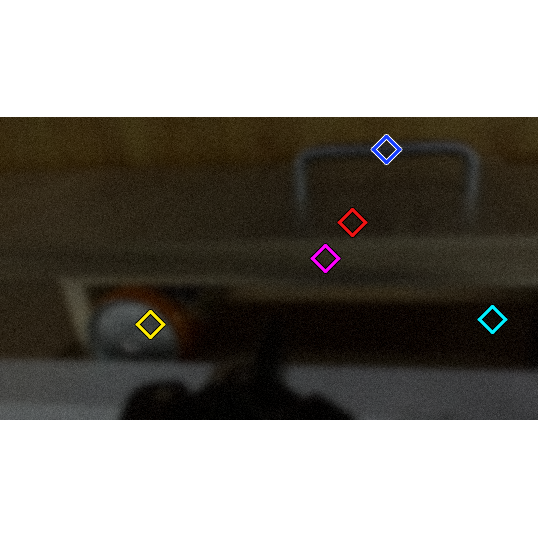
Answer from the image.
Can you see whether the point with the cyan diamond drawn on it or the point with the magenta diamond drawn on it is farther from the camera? the point with the cyan diamond drawn on it
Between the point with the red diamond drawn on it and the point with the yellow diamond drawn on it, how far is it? 12.4 centimeters
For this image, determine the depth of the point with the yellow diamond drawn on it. 26.0 centimeters
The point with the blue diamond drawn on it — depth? 25.9 centimeters
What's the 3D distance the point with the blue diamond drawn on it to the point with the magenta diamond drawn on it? 8.7 centimeters
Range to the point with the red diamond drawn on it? 22.9 centimeters
